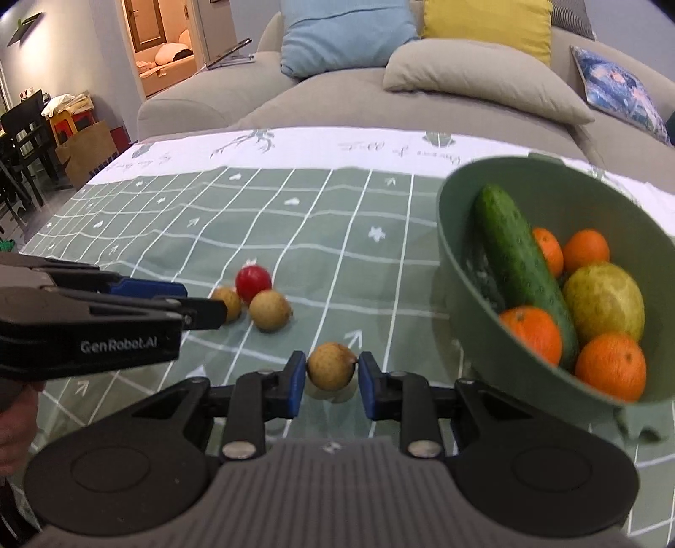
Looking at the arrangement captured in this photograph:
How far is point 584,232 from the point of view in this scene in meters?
0.181

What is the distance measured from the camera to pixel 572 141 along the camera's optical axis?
0.443 m

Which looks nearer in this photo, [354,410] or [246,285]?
[354,410]

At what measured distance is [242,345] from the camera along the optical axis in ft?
0.667

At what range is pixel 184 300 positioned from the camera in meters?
0.149

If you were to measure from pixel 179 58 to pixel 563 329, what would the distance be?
4.626 m

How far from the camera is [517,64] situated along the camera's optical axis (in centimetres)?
46.9

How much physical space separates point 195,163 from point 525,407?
0.495 m

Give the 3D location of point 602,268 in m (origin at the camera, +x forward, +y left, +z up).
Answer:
(0.145, -0.169, 0.010)

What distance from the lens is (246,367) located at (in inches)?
7.54

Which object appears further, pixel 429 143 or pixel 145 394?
pixel 429 143

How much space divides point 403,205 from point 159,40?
540.3 cm

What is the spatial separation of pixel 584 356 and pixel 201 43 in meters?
3.110

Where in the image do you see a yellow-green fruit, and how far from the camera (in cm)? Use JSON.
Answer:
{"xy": [603, 302], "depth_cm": 13.2}

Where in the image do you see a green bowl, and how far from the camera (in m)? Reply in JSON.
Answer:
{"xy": [454, 270], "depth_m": 0.128}

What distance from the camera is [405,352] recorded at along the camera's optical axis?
0.188 meters

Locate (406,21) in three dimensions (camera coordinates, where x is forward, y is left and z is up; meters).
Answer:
(0.695, -0.224, 0.800)

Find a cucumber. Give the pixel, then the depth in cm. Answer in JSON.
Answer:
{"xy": [517, 257], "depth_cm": 16.6}

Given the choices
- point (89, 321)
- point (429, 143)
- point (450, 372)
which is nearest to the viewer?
point (89, 321)

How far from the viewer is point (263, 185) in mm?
347
